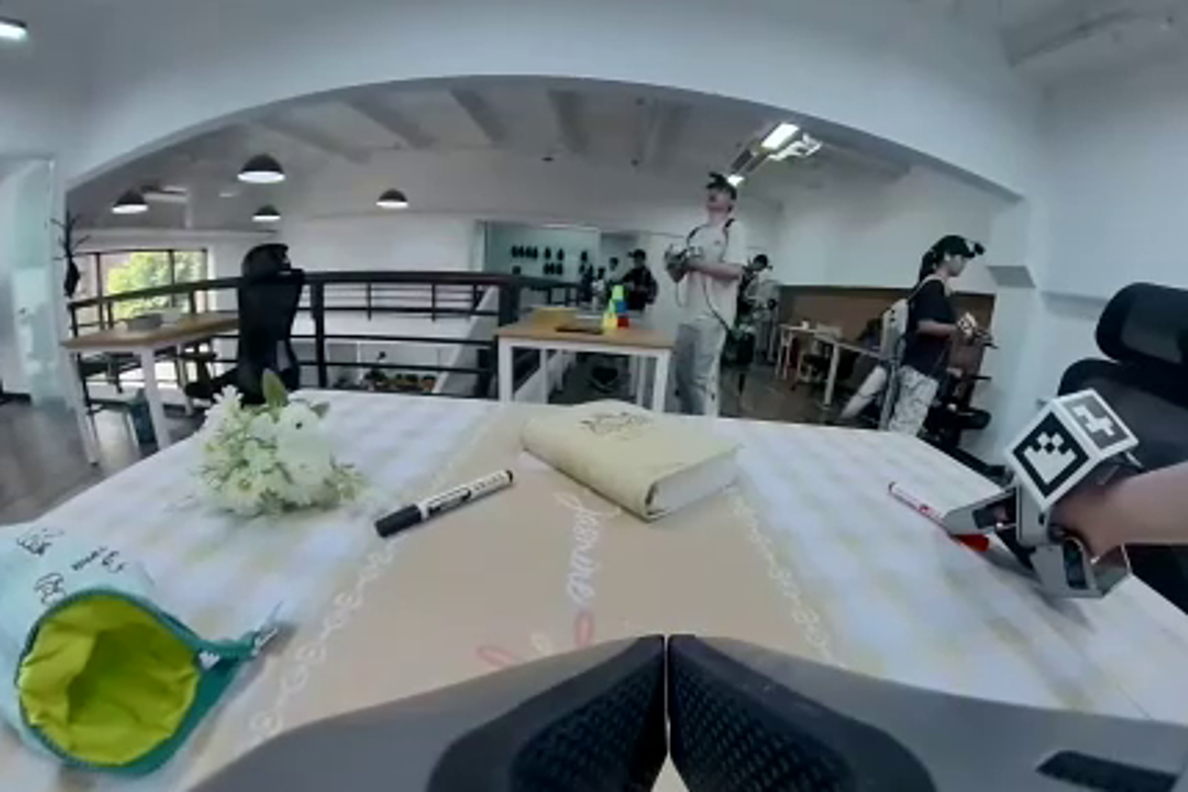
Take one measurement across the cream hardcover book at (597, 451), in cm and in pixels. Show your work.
Real span: about 24.6 cm
Edge pixels: (525, 434), (730, 483)
Span in pixels = sqrt((730 - 525)^2 + (483 - 434)^2) = 211 px
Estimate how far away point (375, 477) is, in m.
0.40
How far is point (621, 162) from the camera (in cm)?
423.5
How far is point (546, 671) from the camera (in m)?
0.08
